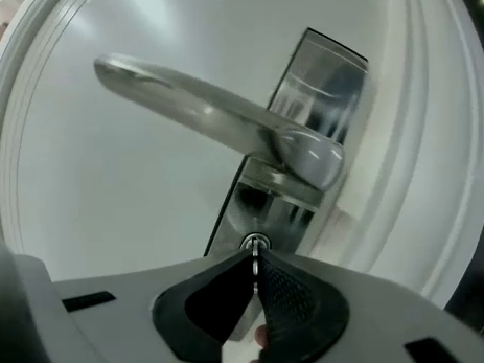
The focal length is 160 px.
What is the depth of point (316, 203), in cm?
11.4
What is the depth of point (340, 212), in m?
0.114
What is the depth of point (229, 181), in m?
0.126
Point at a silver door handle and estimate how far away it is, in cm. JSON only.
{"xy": [220, 115], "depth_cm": 5.7}
